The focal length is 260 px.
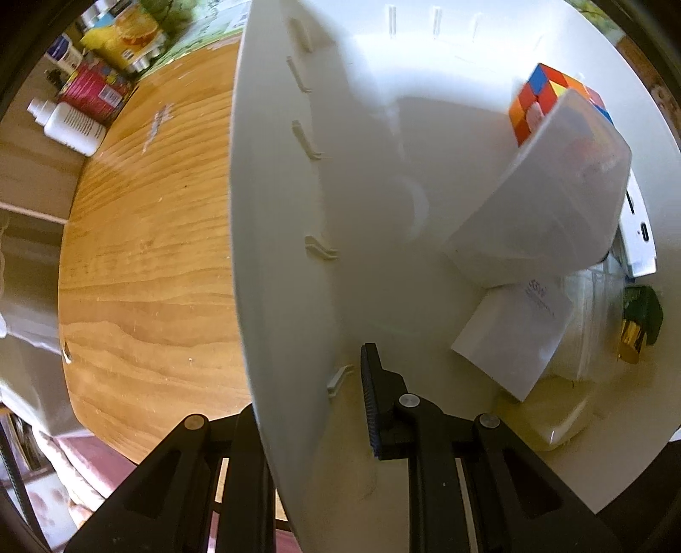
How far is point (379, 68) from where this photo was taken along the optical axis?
140 mm

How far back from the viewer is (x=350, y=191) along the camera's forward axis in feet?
0.45

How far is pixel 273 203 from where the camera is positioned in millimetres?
77

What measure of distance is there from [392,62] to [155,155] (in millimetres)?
209

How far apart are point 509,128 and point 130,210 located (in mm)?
304

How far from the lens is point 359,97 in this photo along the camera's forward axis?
0.461ft

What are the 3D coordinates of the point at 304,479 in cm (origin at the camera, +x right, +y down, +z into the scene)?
(-1.1, 5.9, 6.3)

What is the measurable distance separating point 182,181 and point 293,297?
15.1 cm

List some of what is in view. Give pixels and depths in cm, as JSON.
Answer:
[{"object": "white bin", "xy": [272, 255], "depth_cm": 7.2}]

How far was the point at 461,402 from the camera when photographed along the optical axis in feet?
0.40

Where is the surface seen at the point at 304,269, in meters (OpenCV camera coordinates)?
(-0.014, -0.006, 0.098)

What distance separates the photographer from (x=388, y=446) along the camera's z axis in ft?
0.22

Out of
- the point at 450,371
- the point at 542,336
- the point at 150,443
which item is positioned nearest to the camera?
the point at 542,336

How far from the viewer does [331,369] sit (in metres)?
0.11

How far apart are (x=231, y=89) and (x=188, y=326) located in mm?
191

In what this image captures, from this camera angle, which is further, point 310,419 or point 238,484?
point 310,419

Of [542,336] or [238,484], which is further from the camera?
[542,336]

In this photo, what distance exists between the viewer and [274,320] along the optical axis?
68 mm
